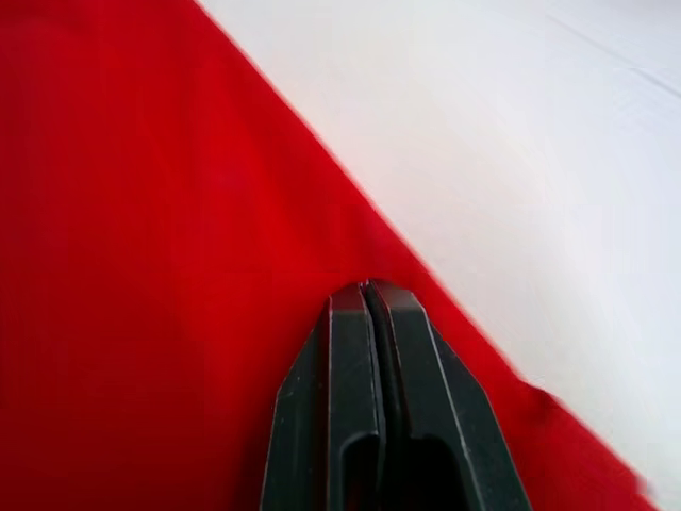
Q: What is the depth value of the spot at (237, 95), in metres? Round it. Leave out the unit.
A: 0.13
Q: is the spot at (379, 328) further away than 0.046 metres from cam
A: Yes
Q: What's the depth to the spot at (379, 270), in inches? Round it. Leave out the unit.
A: 4
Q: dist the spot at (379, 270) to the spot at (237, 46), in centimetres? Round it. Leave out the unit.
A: 9
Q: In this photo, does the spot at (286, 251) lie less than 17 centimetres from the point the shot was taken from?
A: Yes
